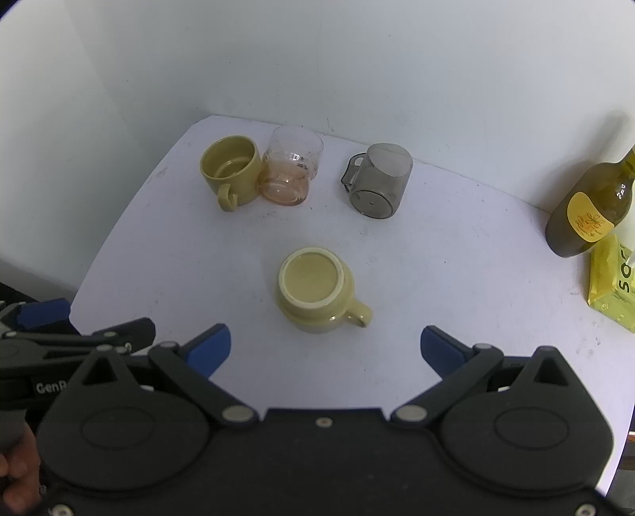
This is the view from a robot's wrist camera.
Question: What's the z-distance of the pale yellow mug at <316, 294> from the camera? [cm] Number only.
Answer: 27.3

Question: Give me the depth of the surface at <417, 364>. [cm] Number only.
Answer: 30.2

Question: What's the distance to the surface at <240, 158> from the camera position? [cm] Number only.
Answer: 39.0

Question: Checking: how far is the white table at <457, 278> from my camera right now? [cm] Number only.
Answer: 34.2

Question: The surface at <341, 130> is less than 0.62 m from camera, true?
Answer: Yes

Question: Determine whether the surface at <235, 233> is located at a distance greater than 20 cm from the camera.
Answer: Yes

